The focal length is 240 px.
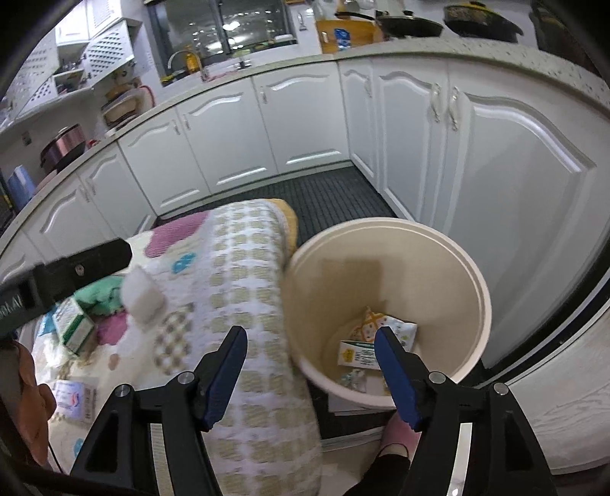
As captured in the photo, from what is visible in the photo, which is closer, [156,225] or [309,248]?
[309,248]

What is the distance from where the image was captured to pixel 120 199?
1.00m

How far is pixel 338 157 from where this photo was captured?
4.406 ft

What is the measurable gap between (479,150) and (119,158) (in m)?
1.70

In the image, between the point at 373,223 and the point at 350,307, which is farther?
the point at 350,307

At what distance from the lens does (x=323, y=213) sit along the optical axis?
1.12m

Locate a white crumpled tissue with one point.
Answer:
(143,294)

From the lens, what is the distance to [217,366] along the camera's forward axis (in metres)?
0.08

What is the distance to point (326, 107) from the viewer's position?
109.0 cm

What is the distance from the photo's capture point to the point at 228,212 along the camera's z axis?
0.30 metres

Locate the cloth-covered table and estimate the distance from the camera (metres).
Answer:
(244,267), 0.224 metres

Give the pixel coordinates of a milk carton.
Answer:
[358,353]

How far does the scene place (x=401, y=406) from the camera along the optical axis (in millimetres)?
72

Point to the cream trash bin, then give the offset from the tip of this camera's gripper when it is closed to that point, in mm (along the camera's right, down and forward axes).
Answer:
(419, 275), offset (186, -30, 228)

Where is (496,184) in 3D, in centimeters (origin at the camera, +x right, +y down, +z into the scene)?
(38.1, -17.4, 33.2)

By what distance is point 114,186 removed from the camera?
94.5 cm

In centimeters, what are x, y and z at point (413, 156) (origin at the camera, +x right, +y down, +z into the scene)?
(34.5, -37.2, 63.9)

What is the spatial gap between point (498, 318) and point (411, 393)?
550 millimetres

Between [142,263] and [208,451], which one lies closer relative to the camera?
[208,451]

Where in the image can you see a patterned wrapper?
[378,324]

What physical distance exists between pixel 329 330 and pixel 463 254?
28.4 cm

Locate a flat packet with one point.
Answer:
(73,395)

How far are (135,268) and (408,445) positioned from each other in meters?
0.63
